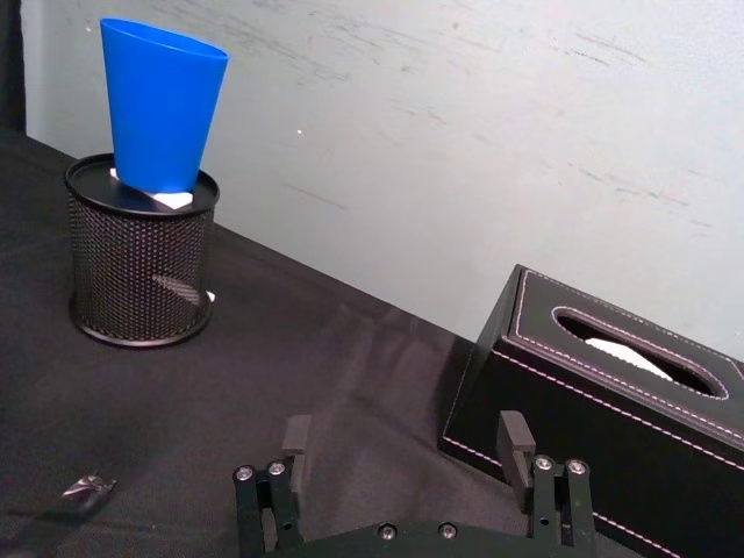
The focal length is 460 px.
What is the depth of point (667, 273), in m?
0.624
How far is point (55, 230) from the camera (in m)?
0.373
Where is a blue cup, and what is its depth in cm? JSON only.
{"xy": [164, 74], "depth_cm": 22.5}
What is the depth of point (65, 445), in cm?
22.2
